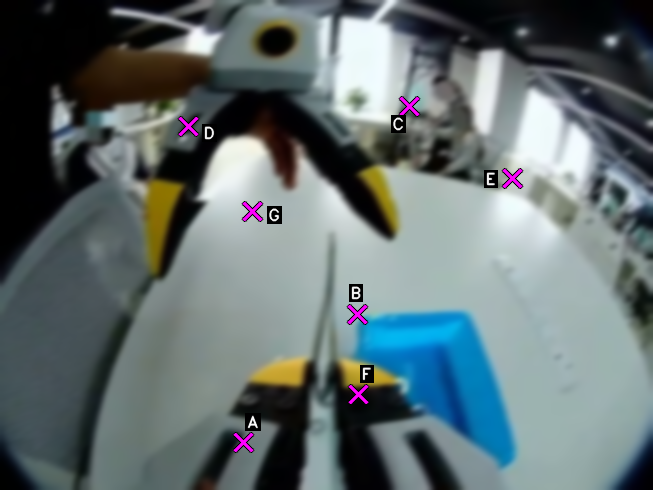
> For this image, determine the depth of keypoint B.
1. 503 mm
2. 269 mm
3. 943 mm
2
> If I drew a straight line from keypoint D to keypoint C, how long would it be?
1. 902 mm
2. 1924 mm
2
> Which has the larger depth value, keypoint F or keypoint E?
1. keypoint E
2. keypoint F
1
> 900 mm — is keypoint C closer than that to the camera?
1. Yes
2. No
2
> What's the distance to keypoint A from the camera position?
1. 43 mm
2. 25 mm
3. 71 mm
1
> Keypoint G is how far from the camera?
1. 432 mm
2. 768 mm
1
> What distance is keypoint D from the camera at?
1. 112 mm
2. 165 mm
1
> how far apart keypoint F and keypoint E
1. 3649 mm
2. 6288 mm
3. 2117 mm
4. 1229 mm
1
